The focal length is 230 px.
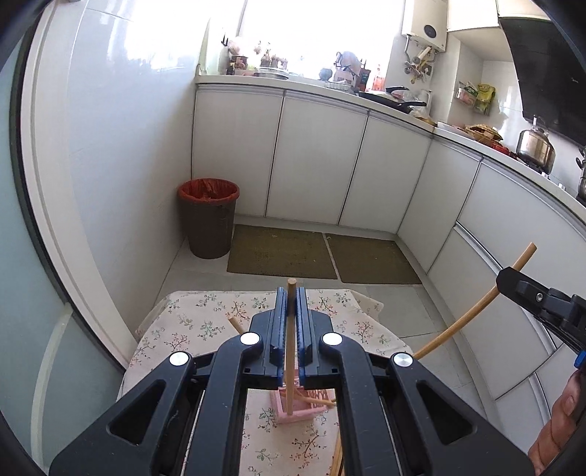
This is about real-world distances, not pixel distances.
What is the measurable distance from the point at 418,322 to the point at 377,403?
3.296 ft

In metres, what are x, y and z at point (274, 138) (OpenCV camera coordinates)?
(-0.081, -0.446, 0.953)

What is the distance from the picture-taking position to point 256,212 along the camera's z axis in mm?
1165

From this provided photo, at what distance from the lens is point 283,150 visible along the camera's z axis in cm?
98.5

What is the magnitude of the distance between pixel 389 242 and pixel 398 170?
1.583 ft

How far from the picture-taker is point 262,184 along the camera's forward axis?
3.527 ft

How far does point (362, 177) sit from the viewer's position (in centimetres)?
108.6

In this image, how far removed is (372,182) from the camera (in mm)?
1107

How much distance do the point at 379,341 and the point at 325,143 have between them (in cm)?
85.6

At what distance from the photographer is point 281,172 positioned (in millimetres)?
1047

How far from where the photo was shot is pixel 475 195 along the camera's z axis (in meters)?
0.70

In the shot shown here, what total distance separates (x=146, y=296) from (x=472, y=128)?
5.939ft

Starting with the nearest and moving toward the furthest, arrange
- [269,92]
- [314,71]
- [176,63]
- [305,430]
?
1. [305,430]
2. [176,63]
3. [269,92]
4. [314,71]

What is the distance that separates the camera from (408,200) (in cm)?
117.8

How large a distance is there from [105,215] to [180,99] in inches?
21.57

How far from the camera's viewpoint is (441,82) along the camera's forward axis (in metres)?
1.07

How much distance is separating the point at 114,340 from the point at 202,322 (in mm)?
194

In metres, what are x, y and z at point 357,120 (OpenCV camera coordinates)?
(0.297, -0.545, 0.920)

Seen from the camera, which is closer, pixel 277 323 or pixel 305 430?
pixel 277 323

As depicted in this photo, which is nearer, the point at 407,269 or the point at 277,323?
the point at 277,323

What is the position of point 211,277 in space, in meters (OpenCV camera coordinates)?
(-0.333, 0.161, 0.879)

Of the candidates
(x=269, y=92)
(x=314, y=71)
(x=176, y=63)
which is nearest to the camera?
(x=176, y=63)

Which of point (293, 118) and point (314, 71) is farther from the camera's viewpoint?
point (314, 71)
